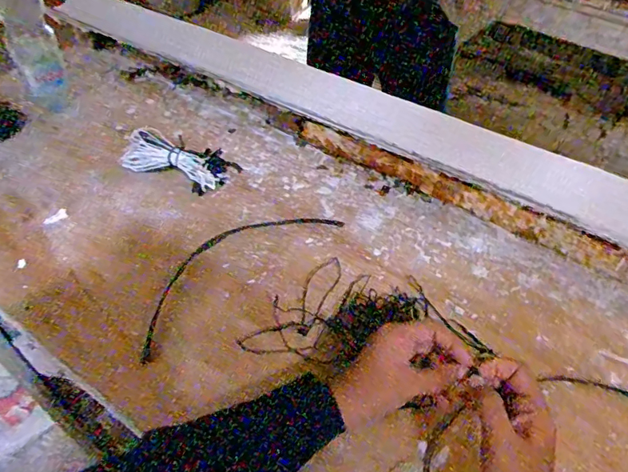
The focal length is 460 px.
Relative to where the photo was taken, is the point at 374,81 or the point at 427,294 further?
the point at 374,81

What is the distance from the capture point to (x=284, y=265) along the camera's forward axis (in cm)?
55.9

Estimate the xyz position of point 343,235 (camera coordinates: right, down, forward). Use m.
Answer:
(0.038, -0.001, 0.599)

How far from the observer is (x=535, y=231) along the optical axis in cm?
58.5

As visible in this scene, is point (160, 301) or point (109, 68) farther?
point (109, 68)

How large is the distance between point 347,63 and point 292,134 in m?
0.335

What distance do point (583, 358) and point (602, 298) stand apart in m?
0.100

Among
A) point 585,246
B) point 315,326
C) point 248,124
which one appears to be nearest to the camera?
point 315,326

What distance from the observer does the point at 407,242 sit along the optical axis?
593mm

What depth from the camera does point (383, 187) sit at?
0.660 m

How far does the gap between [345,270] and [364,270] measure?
0.92 inches

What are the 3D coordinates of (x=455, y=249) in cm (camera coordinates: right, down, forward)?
(17.8, 1.7, 58.6)

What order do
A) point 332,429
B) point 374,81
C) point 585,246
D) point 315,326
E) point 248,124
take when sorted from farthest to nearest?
point 374,81, point 248,124, point 585,246, point 315,326, point 332,429

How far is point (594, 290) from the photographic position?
55.7cm

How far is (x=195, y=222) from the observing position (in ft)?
1.958

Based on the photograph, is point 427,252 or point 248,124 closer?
point 427,252

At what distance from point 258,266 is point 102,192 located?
246 millimetres

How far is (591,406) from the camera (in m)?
0.458

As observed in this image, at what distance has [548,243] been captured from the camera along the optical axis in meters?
0.582

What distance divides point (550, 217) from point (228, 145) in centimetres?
45.7

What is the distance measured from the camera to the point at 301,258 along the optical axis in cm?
56.6

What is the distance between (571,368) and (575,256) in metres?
0.153

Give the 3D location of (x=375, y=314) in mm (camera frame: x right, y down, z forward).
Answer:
(67, 85, 508)
